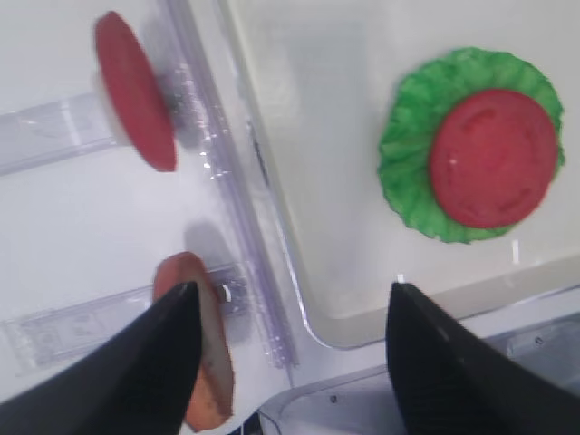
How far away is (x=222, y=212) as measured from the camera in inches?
11.57

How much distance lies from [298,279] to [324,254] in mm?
25

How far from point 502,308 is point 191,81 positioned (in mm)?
255

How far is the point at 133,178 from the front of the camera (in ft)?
0.930

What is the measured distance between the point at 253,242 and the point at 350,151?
8.8 cm

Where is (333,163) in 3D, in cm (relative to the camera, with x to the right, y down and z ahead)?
(2.8, -2.2, 29.2)

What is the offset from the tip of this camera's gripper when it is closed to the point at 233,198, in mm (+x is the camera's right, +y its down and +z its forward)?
(-39, -27, 170)

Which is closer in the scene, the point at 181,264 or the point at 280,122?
the point at 181,264

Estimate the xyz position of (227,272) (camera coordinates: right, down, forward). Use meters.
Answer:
(-0.043, 0.051, 0.303)

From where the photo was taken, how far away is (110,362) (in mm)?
78

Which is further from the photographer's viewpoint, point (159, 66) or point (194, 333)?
point (159, 66)

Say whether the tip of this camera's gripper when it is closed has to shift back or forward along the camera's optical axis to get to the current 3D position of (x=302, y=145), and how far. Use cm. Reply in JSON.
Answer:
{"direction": "forward", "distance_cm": 16.7}

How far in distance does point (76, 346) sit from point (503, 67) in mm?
328

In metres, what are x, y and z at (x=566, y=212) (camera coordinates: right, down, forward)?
(0.195, 0.011, 0.317)

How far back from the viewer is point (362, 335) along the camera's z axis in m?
0.317

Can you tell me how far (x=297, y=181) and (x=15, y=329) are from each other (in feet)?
0.693

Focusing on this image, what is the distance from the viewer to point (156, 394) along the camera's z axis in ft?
0.285

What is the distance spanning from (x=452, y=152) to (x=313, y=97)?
0.092 m

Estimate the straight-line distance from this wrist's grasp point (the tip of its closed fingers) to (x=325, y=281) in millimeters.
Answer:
193

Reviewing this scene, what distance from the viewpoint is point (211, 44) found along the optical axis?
10.51 inches

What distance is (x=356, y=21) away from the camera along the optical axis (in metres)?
0.273

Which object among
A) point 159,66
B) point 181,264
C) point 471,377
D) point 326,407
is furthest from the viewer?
point 326,407

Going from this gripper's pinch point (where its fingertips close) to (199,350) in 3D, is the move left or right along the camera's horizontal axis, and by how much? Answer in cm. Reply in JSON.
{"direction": "left", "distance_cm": 2.5}

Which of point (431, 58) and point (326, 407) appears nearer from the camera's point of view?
point (431, 58)

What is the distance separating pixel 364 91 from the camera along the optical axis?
28.3cm

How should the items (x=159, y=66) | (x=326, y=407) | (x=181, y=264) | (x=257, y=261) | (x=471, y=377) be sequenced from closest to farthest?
(x=471, y=377) → (x=181, y=264) → (x=159, y=66) → (x=257, y=261) → (x=326, y=407)

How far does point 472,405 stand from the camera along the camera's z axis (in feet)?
0.226
